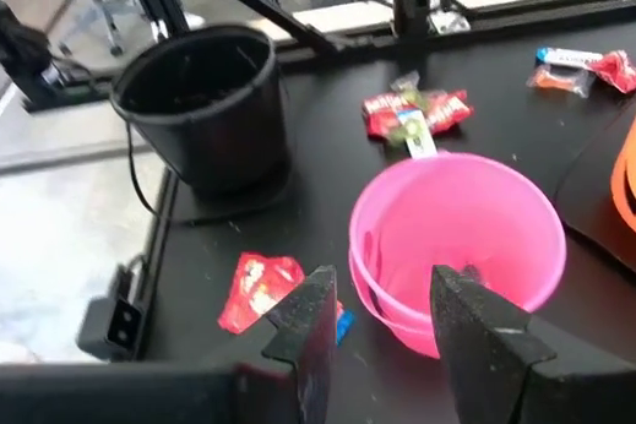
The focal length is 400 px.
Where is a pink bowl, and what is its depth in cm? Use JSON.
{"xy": [451, 212], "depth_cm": 35.5}
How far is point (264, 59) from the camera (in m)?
0.466
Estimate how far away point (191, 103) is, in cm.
50.3
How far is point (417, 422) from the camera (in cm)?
31.1
